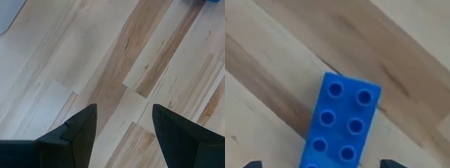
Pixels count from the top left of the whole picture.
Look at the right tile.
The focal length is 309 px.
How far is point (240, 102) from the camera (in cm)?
19.9
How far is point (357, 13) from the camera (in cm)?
18.1
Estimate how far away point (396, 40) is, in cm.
18.0
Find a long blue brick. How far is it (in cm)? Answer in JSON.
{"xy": [337, 132], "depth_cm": 17.1}
